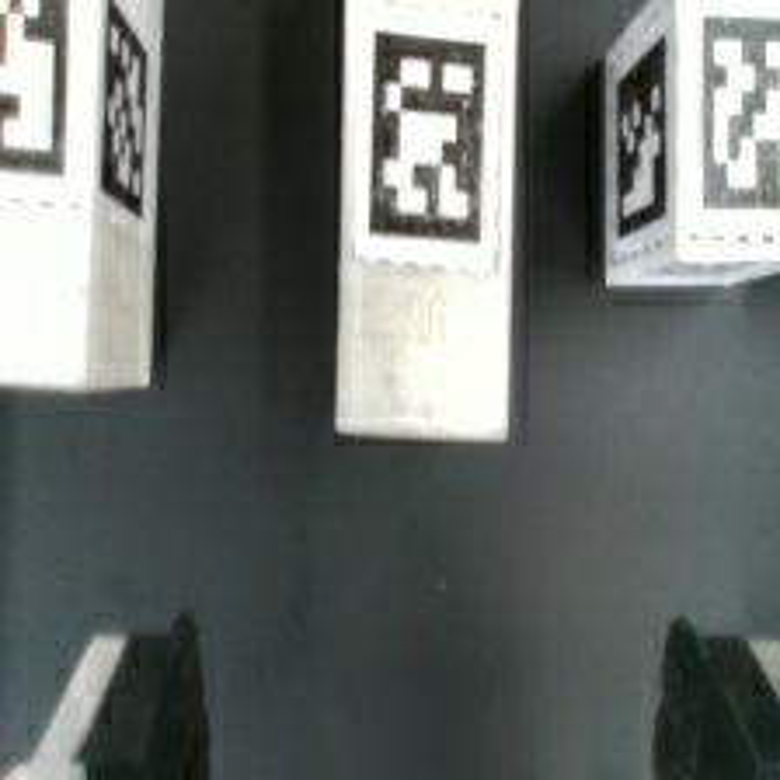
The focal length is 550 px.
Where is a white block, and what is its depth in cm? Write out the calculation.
Position in the image: (430, 85)
Endpoints: (344, 217), (515, 221)
Size in pixels = sqrt((515 - 344)^2 + (221 - 217)^2) = 171 px
True size ≈ 3.0 cm
Depth = focal length * true size / size in pixels = 550 * 3.0 / 171 = 9.6 cm
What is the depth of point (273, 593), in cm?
12.4
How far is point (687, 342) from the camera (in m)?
0.13
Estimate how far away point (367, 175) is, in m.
0.09
